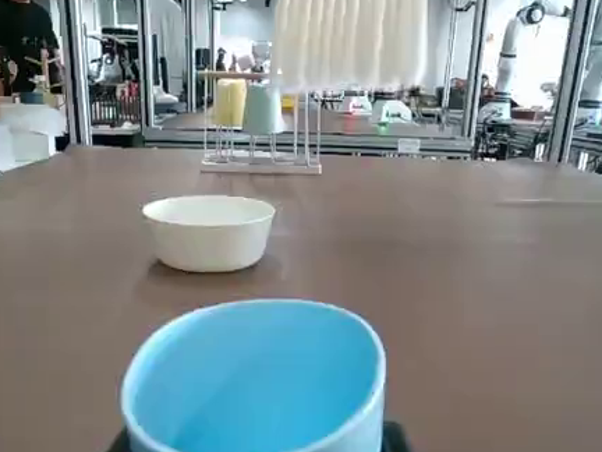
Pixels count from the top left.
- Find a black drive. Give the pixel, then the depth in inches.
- The camera can't see the black drive from here.
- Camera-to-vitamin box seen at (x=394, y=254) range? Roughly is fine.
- This photo doesn't show any vitamin box.
- Where in the image can you see any cup?
- (x=255, y=433)
